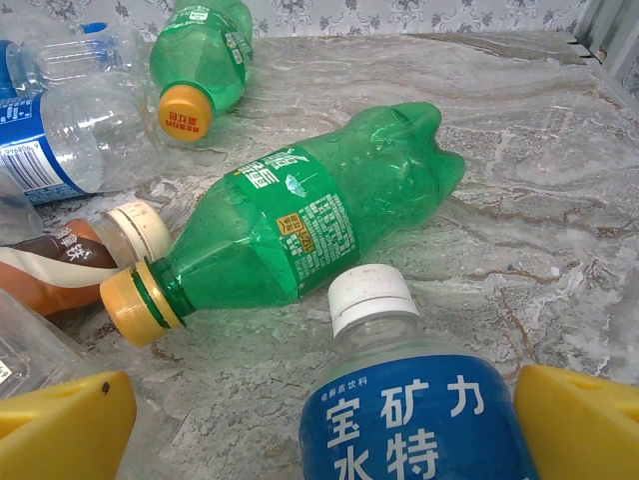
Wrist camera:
[request] If the robot picked up the blue label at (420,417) and set it down at the green bottle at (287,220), would the object move farther from the camera or closer to the camera?
[reply] farther
[request] Down or up: in the picture, where is the green bottle compared with the blue label?
[reply] up
[request] To get to the blue label in this view, which way must the green bottle slide, left or right?
[reply] right
